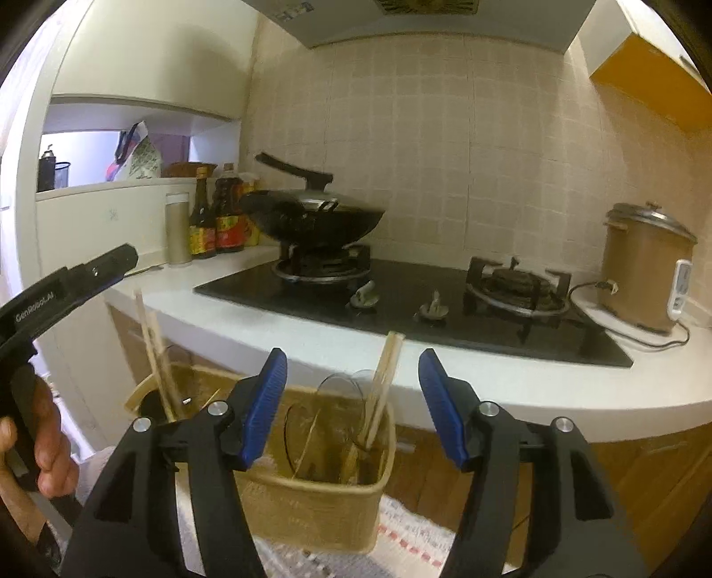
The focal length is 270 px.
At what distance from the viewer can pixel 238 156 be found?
0.885 meters

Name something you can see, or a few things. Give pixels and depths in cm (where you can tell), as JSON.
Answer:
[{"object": "beige utensil holder", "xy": [312, 503], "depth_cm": 11.1}, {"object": "clear spoon", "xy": [332, 409]}, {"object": "counter", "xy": [445, 369]}]

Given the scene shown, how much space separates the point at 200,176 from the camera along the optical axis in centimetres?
66.3

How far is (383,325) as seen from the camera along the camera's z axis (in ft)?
1.134

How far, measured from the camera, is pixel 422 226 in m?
0.768

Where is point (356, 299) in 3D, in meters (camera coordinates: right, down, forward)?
(0.002, 0.014, 0.391)

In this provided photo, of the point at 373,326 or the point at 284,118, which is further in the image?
the point at 284,118

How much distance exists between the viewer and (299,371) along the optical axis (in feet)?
0.893

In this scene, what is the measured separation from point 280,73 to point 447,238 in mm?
860

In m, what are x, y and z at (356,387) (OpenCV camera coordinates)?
(0.001, 0.095, 0.253)

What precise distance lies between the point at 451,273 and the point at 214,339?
52.7 cm

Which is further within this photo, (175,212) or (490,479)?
(175,212)

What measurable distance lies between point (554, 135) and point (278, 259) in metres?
0.888

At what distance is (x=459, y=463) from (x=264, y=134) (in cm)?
106.9

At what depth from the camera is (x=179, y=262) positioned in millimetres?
624

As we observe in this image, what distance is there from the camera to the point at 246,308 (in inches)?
15.39

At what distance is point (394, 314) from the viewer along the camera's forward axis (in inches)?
15.13

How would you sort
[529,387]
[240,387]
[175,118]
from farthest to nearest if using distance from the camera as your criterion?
1. [175,118]
2. [529,387]
3. [240,387]
